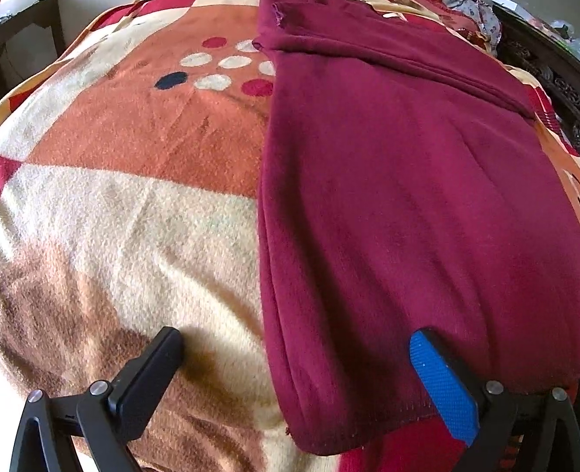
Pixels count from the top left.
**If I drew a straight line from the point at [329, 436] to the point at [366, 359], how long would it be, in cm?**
3.7 centimetres

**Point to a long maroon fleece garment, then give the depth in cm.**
[408, 184], 15.0 centimetres

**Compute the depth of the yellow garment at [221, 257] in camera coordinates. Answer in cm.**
I can't see the yellow garment here.

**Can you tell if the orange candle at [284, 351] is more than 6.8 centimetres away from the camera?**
I don't see any orange candle in this image.

